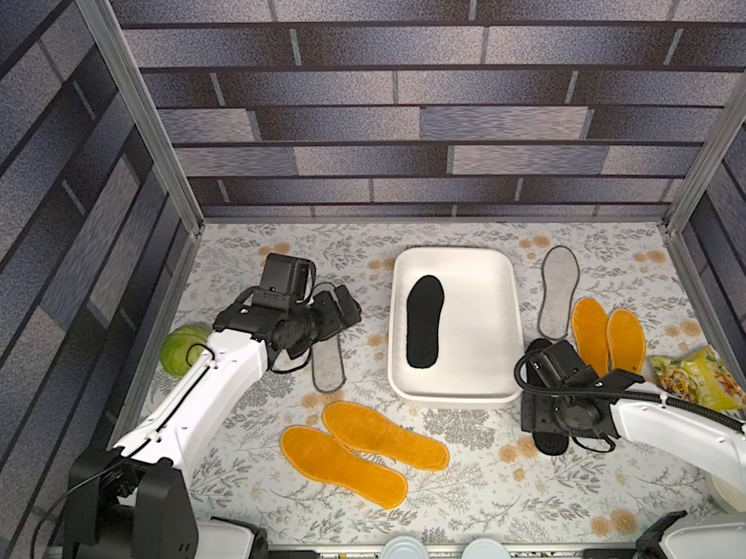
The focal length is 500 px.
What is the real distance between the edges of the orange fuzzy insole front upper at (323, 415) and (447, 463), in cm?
23.8
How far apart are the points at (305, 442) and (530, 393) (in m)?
0.401
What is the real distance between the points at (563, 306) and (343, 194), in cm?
57.3
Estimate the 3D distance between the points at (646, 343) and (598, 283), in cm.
16.8
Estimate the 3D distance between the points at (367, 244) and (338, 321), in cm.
45.0
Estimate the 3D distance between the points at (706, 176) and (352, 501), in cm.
102.0
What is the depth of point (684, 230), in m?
1.266
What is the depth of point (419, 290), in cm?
109.6
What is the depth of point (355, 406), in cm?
92.7
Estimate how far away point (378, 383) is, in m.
0.964
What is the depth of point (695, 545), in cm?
59.4
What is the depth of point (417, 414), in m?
0.926
